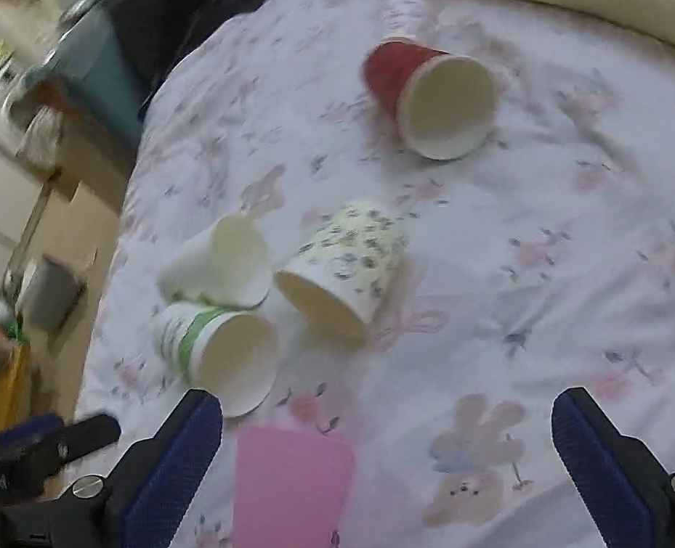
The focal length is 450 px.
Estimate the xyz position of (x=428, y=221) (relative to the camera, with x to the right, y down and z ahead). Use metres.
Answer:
(0.066, -0.038, 0.319)

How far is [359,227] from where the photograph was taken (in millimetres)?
277

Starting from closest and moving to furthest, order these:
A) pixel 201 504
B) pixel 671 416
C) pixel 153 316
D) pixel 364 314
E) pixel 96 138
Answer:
pixel 671 416
pixel 364 314
pixel 201 504
pixel 153 316
pixel 96 138

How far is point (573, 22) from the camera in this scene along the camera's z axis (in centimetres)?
33.7

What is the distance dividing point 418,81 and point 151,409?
342 mm

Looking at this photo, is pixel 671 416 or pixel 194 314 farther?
pixel 194 314

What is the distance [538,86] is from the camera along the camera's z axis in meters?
0.33

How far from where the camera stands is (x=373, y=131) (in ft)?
1.32

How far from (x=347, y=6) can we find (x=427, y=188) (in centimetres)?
39.3

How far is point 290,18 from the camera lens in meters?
0.60

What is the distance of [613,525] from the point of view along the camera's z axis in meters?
0.07

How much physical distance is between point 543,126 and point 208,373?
0.31 meters

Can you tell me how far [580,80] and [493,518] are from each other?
0.33 metres

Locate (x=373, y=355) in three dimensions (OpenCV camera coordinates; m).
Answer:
(0.023, 0.052, 0.285)

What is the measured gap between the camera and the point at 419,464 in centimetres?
23.4

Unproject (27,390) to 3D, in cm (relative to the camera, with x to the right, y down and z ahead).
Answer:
(-119.3, 43.7, 136.1)

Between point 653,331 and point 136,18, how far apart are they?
848 millimetres

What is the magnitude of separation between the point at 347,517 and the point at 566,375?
15.1cm

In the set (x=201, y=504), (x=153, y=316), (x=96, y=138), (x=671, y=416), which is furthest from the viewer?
(x=96, y=138)

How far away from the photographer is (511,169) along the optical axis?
311 millimetres

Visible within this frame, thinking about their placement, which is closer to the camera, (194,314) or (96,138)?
(194,314)

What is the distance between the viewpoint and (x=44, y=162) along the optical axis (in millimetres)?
823

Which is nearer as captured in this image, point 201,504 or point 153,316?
point 201,504
